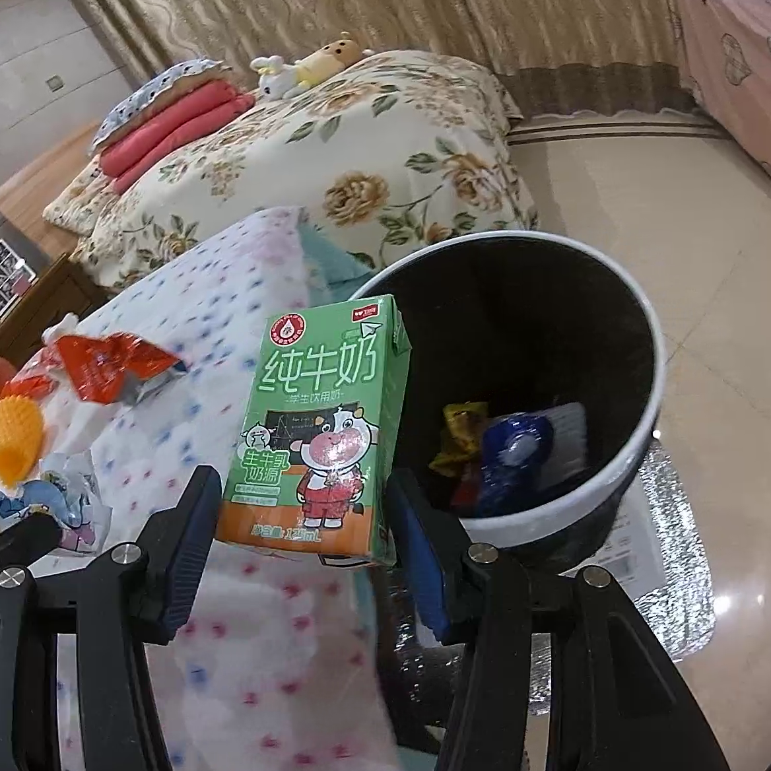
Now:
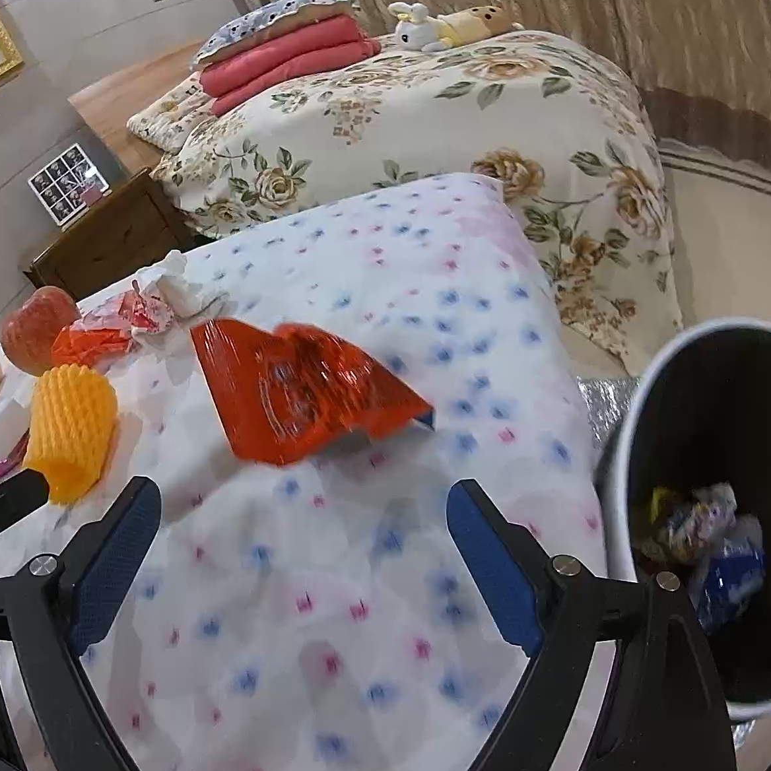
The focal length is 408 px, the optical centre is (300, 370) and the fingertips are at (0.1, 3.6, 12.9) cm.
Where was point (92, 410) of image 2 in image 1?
[26, 421]
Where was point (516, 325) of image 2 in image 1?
[246, 304]
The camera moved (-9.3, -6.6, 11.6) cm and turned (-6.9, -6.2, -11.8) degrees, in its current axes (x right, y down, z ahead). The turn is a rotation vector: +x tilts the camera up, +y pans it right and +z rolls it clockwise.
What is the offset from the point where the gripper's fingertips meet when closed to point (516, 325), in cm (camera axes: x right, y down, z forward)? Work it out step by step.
Match in image 1: (246, 304)
Lens distortion: too large to triangulate
Estimated depth ~ 17.0 cm
Right of the camera ~ 10.0 cm
Down from the camera ~ -2.1 cm
Offset = (right, down, depth) - fingertips = (10.0, -2.1, 17.0) - (0.1, 3.6, 12.9) = (9.9, -5.7, 4.1) cm
Between the fingers? no
